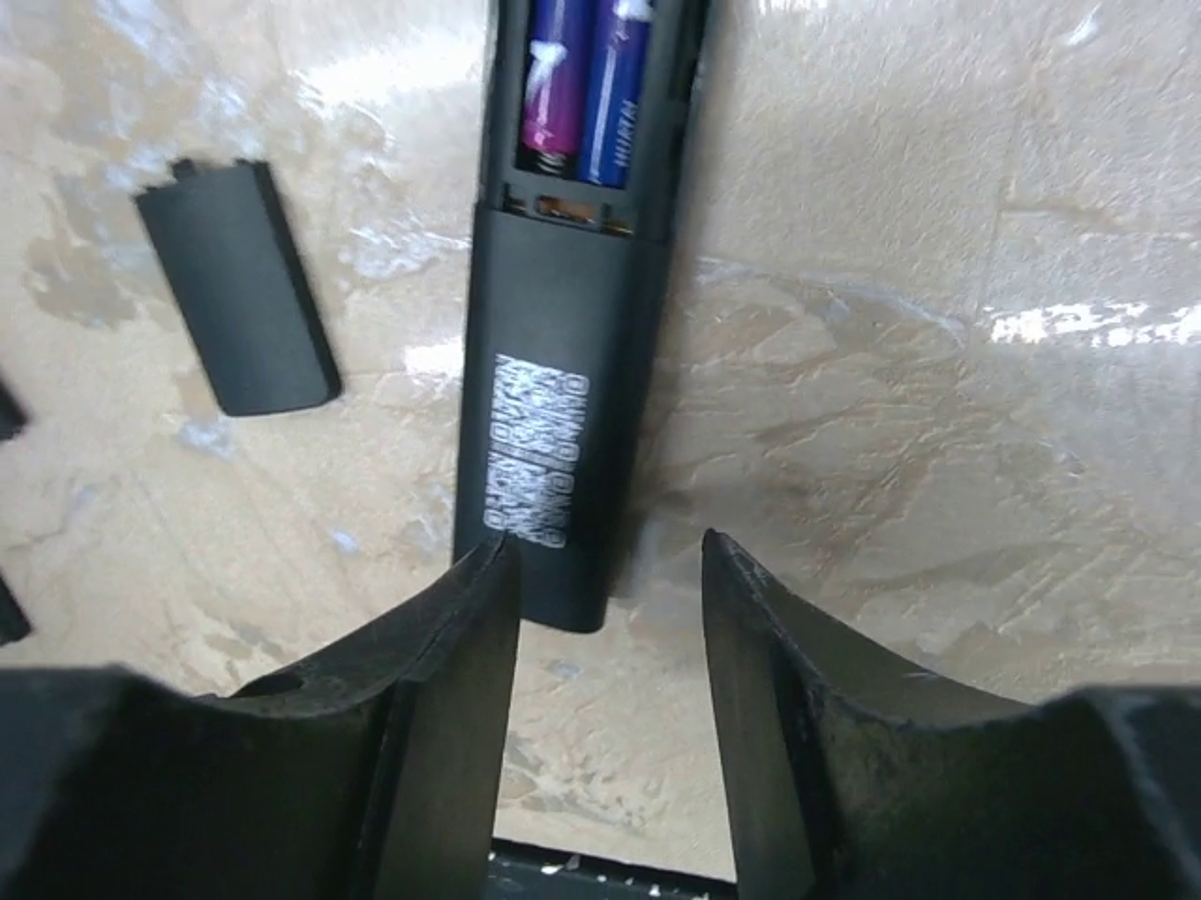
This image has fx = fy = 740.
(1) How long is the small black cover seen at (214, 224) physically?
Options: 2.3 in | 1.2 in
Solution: 2.3 in
